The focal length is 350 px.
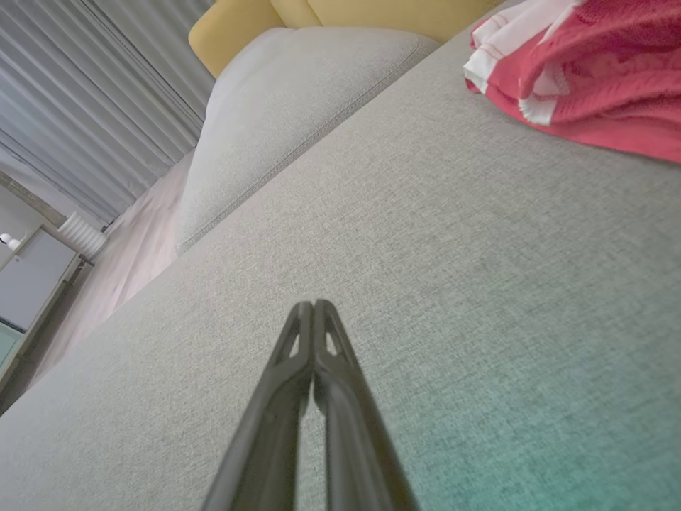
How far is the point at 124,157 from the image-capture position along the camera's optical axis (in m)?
3.34

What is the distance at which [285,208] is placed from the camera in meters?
0.29

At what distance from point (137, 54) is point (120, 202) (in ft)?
4.70

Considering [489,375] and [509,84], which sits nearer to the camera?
[489,375]

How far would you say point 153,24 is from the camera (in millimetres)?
2893

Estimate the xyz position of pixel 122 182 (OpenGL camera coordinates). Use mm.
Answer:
(-2233, 759, -3449)

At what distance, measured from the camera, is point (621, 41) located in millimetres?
147

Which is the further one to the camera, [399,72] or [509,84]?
[399,72]

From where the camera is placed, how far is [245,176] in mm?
564

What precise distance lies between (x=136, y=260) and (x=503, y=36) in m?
2.25

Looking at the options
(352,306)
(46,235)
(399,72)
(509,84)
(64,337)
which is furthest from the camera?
(46,235)

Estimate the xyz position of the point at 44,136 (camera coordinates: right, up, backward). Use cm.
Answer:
(-276.9, 112.7, -307.0)

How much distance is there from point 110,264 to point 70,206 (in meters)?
1.47

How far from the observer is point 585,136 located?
0.548ft

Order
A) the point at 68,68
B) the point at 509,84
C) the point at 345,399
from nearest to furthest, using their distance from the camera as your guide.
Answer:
the point at 345,399 → the point at 509,84 → the point at 68,68

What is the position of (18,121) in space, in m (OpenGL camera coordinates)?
(-2.924, 1.242, -2.951)

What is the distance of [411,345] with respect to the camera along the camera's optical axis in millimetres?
146

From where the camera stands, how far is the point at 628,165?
0.15 meters

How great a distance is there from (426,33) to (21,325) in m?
2.56

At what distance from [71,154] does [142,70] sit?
1090 mm

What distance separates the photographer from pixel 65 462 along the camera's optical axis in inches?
9.12

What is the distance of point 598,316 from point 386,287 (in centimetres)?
8.2

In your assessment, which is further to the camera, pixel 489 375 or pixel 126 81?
pixel 126 81
